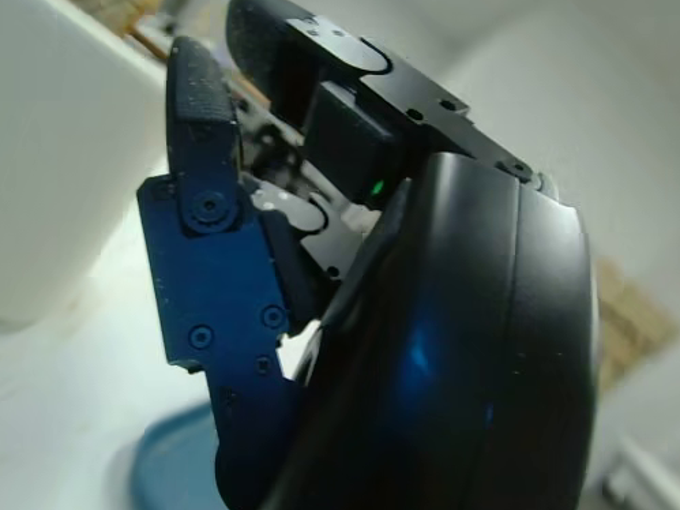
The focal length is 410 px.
What is the distance between the camera and the toaster @ x=4, y=160, in centimeters? Roughly is fine. Answer in JSON.
Answer: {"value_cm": 16}
Is distance camera to point x=262, y=327 smaller than 3 cm? Answer in JSON.
Answer: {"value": false}
What distance separates point x=32, y=497 from the toaster @ x=4, y=160, in centimeters? Roughly is fine. Answer in JSON.
Answer: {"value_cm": 14}
Range to point x=32, y=497, in centimeters? Roughly is fine. Answer in JSON.
Answer: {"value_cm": 16}
